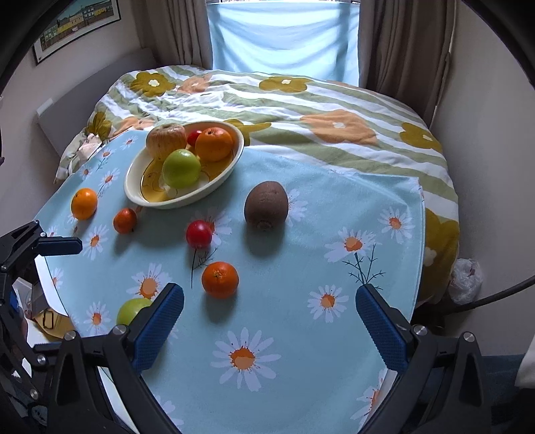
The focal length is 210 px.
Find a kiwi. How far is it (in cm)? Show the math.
Position in the image: (266, 204)
Edge pixels: (244, 206), (289, 206)
Size in the image = 289 - 244 = 45 px
True size ≈ 4.9 cm
Distance from the camera = focal length · true size / size in the image = 210 · 4.9 / 45 = 22.9 cm
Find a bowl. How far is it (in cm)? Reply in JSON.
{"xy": [217, 182], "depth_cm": 24.8}
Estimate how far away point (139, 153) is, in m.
0.29
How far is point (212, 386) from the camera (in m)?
0.15
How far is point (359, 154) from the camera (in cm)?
56.9
